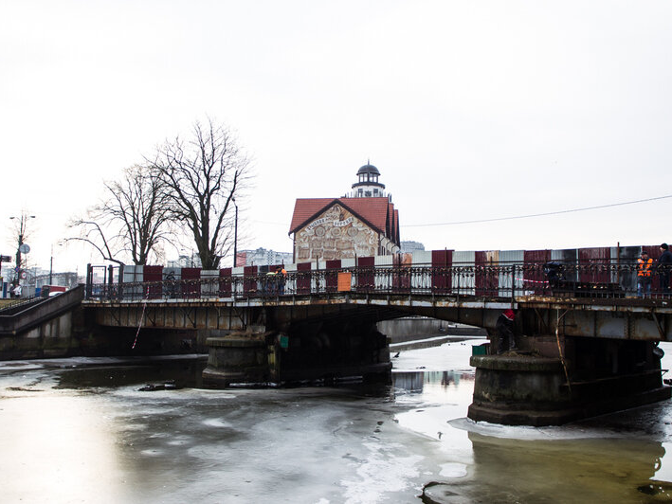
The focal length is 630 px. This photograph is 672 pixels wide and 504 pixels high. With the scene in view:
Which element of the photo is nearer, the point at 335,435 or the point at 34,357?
the point at 335,435

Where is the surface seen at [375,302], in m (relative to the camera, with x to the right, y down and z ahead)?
(1.47, 1.87, 23.16)

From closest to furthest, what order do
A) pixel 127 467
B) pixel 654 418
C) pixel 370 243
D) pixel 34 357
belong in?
pixel 127 467 < pixel 654 418 < pixel 34 357 < pixel 370 243

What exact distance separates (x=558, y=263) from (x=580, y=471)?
24.5ft

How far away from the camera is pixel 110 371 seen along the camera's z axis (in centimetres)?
3360

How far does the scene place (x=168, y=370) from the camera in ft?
115

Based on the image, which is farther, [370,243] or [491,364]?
[370,243]

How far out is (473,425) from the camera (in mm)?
17586

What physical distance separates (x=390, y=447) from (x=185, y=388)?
1371cm

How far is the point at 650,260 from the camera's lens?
17.9 metres

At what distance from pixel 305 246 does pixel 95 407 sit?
49.1 m

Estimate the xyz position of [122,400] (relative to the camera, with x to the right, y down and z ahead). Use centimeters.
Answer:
(-759, 528, 2222)

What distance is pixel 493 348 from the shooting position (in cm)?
2016

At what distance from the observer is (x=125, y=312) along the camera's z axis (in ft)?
126

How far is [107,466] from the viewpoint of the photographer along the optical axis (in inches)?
486

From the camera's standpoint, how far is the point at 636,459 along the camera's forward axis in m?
14.2

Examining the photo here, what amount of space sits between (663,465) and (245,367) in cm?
1757

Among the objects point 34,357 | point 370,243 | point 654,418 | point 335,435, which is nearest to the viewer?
point 335,435

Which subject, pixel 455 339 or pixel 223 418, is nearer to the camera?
pixel 223 418

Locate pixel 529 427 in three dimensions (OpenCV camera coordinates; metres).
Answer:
(5.28, 4.80, 17.16)

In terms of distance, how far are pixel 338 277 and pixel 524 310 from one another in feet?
26.7

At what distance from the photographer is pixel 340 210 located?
2675 inches

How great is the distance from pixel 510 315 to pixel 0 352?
2982cm
